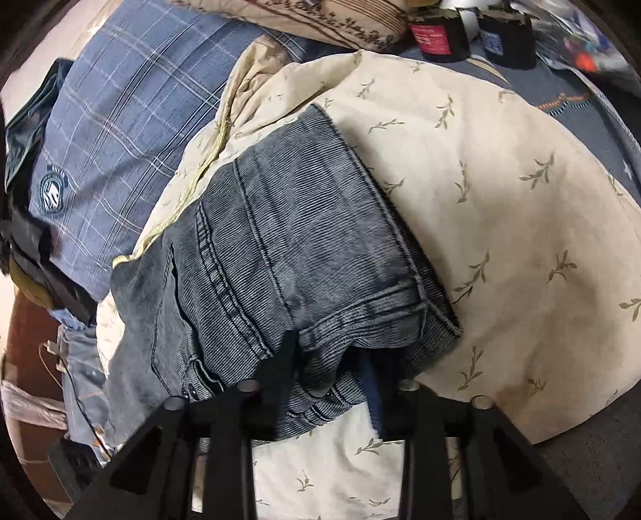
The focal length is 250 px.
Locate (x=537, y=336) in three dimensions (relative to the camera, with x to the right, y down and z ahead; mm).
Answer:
(99, 34, 79)

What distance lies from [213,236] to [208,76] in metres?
0.334

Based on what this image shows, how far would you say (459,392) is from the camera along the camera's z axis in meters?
0.094

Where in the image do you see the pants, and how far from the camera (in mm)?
(288, 255), 123 mm

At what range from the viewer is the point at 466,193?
116 mm

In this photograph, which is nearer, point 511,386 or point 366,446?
point 511,386

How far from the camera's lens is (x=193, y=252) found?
152 mm

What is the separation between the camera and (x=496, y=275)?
0.097 meters

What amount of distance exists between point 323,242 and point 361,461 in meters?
0.124

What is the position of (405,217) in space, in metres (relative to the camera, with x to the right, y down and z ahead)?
(0.047, -0.024, 0.132)

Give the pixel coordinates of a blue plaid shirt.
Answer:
[117, 128]

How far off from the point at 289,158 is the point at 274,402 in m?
0.122

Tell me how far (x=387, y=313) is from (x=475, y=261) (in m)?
0.054

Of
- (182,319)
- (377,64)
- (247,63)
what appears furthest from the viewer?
(247,63)

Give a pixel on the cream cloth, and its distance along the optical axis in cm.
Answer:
(504, 222), 9.9 cm

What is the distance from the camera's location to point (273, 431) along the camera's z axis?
62 mm

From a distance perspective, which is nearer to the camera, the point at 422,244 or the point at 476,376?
the point at 476,376

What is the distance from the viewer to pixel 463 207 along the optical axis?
0.115m

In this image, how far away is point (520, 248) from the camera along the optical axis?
0.092 meters

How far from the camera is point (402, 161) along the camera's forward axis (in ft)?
0.470
